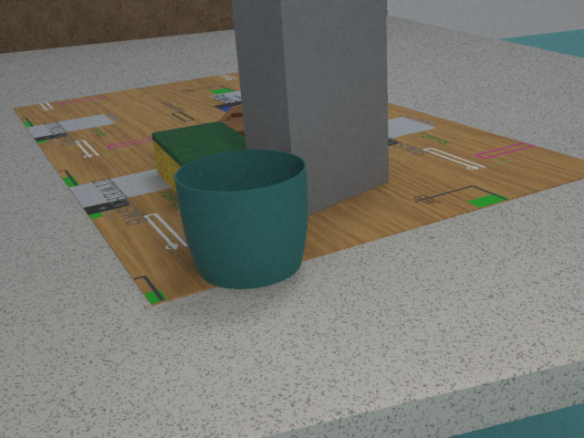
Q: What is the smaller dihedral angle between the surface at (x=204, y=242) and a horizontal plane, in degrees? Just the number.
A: 85
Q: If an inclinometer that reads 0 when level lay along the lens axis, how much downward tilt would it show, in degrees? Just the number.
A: 22
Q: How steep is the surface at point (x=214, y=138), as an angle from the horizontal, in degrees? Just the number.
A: 0
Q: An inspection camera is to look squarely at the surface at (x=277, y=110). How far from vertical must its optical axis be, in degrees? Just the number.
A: 90
